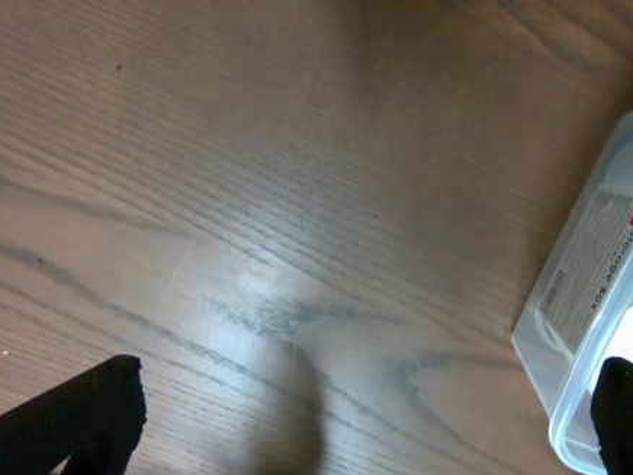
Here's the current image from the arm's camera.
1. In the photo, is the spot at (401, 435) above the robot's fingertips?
no
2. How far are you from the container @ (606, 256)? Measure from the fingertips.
17.2 cm
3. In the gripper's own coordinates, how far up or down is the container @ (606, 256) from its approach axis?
down by 4.3 cm
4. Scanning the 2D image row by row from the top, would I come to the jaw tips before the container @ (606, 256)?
no
